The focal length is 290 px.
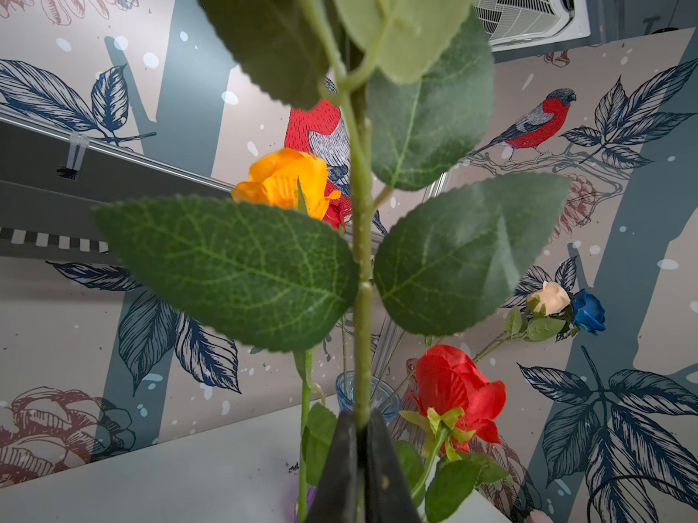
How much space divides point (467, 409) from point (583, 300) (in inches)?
15.52

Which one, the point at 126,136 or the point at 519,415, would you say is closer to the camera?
the point at 126,136

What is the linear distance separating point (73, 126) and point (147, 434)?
0.454 meters

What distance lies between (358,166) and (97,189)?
407 millimetres

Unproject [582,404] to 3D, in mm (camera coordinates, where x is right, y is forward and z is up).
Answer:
(461, 570, -264)

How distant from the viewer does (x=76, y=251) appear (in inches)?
10.53

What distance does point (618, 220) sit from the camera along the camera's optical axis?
551 millimetres

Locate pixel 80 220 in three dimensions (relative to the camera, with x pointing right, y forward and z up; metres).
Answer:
(-0.228, 0.258, 0.033)

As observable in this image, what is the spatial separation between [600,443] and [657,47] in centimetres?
71.3

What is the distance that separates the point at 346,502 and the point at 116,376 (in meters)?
0.551

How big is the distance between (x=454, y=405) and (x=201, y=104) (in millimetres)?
488

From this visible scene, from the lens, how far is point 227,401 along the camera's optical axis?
2.005 feet

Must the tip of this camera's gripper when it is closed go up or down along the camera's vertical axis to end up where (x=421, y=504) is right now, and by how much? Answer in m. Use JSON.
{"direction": "down", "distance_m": 0.110}

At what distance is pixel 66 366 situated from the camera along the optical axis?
422 millimetres

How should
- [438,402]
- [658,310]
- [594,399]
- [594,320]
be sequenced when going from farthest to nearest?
[594,399]
[658,310]
[594,320]
[438,402]

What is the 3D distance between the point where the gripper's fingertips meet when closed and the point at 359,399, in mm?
15

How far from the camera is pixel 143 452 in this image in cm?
49.2

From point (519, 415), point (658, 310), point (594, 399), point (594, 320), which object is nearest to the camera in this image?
point (594, 320)

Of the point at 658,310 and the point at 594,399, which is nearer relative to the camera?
the point at 658,310

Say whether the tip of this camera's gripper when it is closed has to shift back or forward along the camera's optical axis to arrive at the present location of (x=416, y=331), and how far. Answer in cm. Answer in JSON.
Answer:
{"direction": "back", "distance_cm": 1.8}

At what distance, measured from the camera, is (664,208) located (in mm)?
508

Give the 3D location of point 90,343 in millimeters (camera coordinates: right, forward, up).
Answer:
(-368, 434, -109)

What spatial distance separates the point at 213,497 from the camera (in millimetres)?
459

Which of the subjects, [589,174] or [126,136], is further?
[589,174]

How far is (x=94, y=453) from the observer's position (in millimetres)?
470

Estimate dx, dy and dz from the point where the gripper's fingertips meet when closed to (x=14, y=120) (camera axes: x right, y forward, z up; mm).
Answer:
(-327, 198, 177)

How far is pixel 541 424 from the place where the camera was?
0.618 metres
